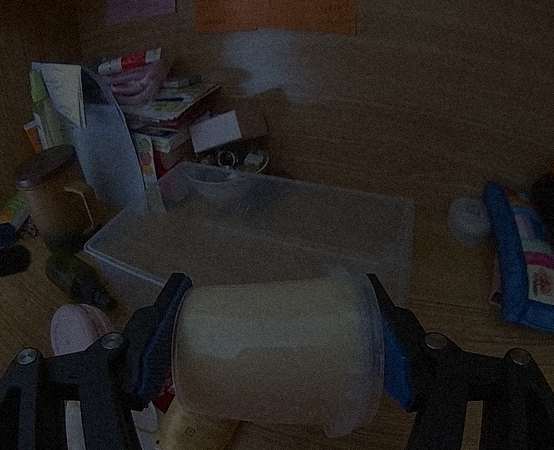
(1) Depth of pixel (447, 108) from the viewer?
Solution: Looks like 11.8 in.
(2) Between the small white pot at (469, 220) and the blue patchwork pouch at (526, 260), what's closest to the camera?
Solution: The blue patchwork pouch, it seems.
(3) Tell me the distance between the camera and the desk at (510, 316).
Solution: It's 7.9 in away.
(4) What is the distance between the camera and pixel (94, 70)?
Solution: About 15.5 in from the camera.
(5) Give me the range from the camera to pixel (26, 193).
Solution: Pixel (26, 193) sits about 10.3 in away.
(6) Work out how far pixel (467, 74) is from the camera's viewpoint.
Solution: 10.5 in.
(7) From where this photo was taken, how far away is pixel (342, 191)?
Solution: 11.3 in, roughly.
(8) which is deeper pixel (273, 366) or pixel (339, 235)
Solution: That would be pixel (339, 235).
